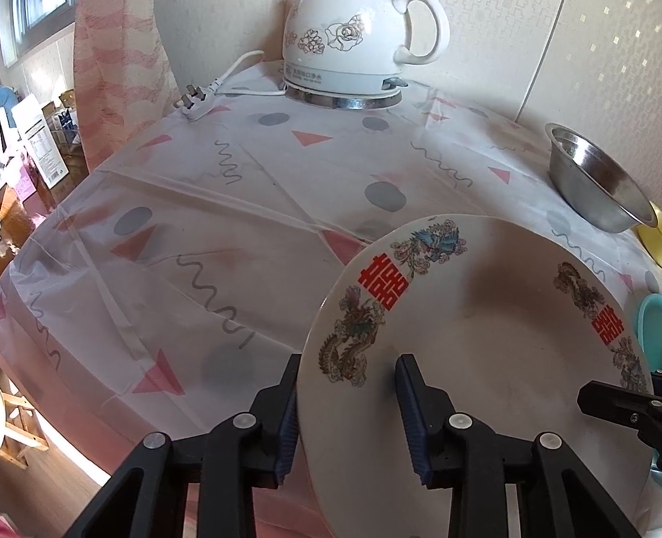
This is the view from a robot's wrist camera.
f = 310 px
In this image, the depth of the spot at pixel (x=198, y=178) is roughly 8.4 inches.
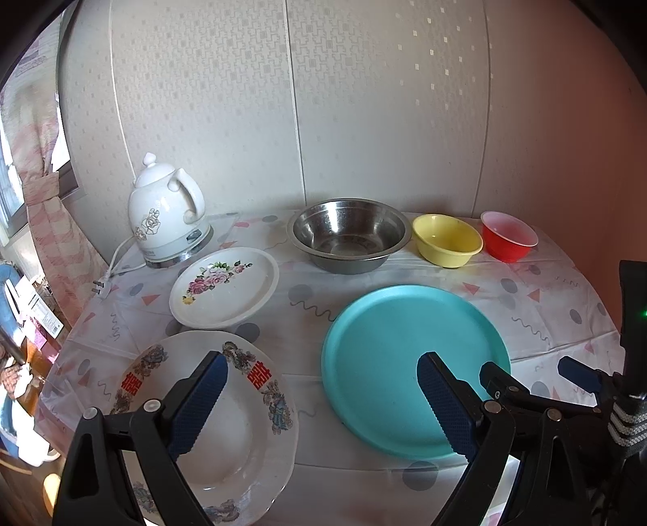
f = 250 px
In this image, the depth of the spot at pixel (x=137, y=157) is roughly 15.5 inches.
